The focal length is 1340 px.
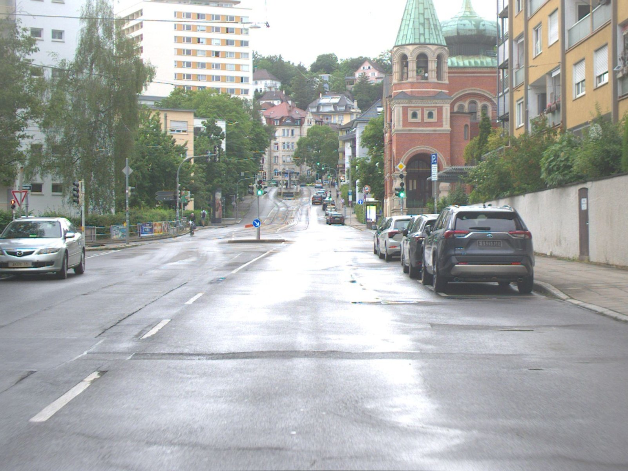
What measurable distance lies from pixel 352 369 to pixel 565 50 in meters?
46.1

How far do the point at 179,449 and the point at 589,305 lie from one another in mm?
14613

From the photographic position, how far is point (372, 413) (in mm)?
10567

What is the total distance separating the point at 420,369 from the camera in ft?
43.4

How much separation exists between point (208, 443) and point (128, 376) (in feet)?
12.0

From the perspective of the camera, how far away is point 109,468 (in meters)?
8.42

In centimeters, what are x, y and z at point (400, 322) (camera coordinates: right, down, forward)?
(119, 120, 1863)

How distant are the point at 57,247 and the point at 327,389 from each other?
64.4ft

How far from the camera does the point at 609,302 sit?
22.8 m

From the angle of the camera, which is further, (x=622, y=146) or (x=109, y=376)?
(x=622, y=146)

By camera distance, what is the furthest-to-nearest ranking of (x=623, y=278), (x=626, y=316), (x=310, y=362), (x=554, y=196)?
(x=554, y=196) > (x=623, y=278) > (x=626, y=316) > (x=310, y=362)

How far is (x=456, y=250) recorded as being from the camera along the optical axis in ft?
81.9

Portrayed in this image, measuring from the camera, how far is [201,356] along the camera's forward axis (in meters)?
14.3

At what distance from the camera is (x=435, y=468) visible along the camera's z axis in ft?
27.6

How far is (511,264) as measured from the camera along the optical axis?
970 inches

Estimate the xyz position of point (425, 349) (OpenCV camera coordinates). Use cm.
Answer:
(124, 127, 1501)

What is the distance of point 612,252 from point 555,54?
91.3 feet

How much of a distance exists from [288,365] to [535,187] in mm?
29815

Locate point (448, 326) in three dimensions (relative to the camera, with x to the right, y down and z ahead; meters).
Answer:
(1.81, 1.21, 18.03)

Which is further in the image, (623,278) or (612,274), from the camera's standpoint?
(612,274)

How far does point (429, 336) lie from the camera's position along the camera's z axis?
655 inches

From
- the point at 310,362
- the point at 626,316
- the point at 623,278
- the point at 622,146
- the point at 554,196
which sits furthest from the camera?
the point at 554,196
